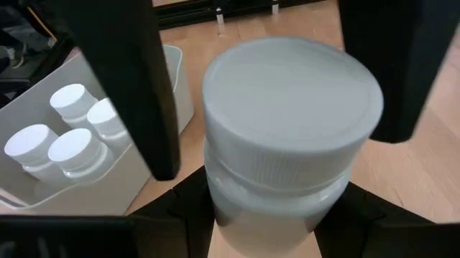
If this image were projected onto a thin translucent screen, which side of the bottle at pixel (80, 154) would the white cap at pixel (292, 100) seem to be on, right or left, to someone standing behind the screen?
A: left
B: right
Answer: A
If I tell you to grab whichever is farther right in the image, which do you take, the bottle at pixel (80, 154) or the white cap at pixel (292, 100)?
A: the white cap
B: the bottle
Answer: A
